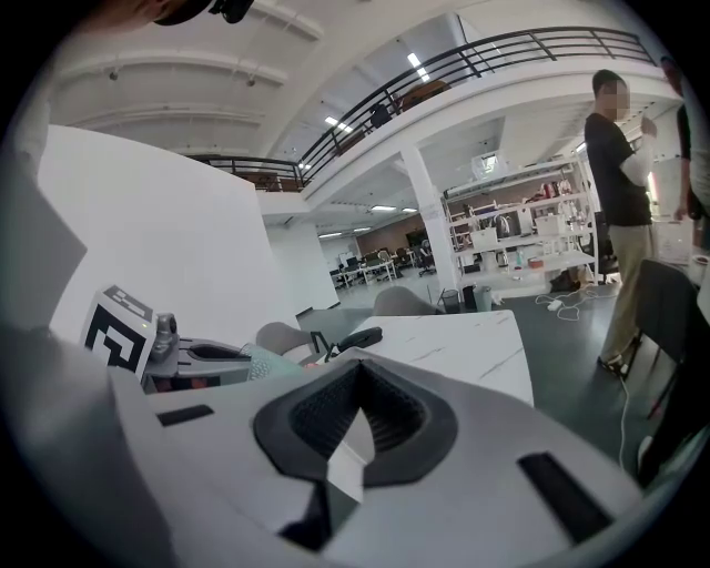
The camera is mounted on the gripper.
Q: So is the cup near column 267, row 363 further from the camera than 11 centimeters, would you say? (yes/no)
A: Yes.
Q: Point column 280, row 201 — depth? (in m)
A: It's about 3.070 meters away.
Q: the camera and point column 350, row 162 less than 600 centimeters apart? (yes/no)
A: Yes.
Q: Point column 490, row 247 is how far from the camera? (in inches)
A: About 70.4 inches from the camera.
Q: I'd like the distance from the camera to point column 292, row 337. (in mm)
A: It's about 1321 millimeters away.
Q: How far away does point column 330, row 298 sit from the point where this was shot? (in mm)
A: It's roughly 5113 millimeters from the lens.
